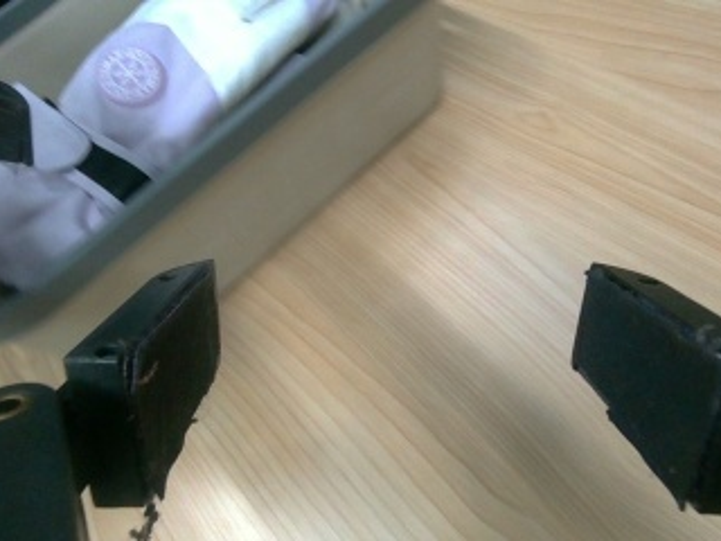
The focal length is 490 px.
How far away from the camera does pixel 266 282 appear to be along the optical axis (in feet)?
0.81

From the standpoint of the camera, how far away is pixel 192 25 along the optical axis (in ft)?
0.79

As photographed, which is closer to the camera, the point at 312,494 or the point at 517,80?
the point at 312,494

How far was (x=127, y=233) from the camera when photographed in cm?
17.4

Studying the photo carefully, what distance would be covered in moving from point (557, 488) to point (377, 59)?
7.34 inches

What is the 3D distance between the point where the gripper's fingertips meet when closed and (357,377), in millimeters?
111

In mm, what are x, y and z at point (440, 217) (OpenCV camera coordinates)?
(39, -26, 243)

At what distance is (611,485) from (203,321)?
0.16 m

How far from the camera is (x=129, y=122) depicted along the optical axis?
225mm

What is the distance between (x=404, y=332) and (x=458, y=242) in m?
0.05

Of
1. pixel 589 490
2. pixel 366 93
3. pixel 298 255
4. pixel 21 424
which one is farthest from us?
pixel 298 255

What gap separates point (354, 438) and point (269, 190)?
4.48 inches

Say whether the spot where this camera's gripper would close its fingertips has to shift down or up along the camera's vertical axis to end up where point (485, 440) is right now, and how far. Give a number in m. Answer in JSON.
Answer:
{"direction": "down", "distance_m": 0.059}

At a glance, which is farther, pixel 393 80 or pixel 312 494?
pixel 393 80

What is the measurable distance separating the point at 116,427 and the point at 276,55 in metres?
0.21

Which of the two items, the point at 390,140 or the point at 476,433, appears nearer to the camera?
the point at 476,433

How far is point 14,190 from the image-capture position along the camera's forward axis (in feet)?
0.69

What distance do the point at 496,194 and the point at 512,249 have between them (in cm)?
3.1

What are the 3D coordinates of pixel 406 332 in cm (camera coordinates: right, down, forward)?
(2.1, 2.8, 22.1)

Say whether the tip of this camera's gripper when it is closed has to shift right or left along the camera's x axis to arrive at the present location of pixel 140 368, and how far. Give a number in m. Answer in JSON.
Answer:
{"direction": "left", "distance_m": 0.036}

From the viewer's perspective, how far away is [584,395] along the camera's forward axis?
194mm

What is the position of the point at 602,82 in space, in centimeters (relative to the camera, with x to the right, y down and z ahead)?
(12.7, -9.9, 25.9)

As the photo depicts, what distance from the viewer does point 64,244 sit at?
0.20 meters

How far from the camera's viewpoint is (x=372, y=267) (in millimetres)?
239

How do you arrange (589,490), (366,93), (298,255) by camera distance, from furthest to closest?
(298,255)
(366,93)
(589,490)

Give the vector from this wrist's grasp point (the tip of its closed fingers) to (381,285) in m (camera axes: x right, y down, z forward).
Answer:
(0.004, -0.001, 0.121)

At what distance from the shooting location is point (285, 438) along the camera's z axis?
211 mm
